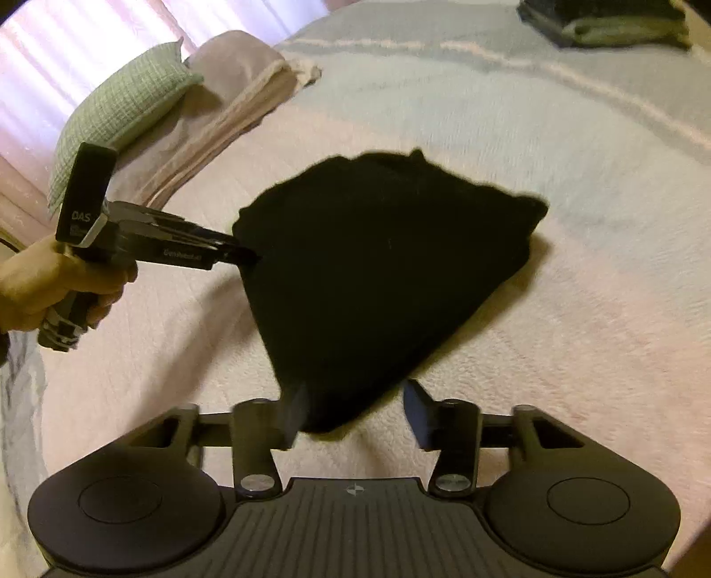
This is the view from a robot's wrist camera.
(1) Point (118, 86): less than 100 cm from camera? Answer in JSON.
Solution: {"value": true}
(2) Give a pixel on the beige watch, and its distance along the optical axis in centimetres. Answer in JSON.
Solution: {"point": null, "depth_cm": null}
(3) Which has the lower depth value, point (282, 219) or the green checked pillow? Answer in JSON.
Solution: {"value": "point (282, 219)"}
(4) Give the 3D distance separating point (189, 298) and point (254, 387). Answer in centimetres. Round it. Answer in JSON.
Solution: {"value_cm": 15}
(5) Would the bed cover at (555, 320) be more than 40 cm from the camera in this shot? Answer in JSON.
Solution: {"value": false}
